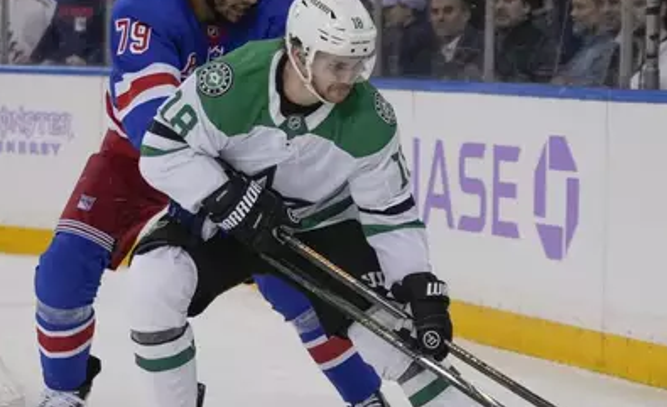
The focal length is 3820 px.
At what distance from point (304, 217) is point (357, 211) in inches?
5.7

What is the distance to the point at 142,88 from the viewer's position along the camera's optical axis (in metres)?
7.78

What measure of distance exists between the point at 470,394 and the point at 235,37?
1.32 metres

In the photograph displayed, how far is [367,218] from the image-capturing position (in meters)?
7.25

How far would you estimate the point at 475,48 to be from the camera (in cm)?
1209

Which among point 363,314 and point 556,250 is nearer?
point 363,314

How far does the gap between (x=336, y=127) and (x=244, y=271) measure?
0.60m

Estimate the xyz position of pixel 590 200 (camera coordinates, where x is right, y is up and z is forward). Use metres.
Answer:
(0.71, 0.01, 10.64)

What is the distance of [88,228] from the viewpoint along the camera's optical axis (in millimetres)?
8154

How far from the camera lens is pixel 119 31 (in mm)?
7908

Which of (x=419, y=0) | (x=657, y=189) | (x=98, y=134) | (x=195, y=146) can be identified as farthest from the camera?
(x=98, y=134)

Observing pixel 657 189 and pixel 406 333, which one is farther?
pixel 657 189

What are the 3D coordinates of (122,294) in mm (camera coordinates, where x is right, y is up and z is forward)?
(-739, -319, 13393)

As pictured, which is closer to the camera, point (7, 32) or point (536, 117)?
point (536, 117)

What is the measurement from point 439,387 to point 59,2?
898 cm

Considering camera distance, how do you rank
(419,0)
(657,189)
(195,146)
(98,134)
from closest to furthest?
(195,146), (657,189), (419,0), (98,134)

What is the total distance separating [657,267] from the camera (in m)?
10.1

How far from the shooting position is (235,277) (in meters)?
7.60

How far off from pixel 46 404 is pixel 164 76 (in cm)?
93

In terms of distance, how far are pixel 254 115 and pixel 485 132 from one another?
443cm

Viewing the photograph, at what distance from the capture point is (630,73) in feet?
35.2

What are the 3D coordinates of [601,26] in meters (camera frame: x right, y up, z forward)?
(0.78, 0.51, 11.07)

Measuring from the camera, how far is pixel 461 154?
11.7m
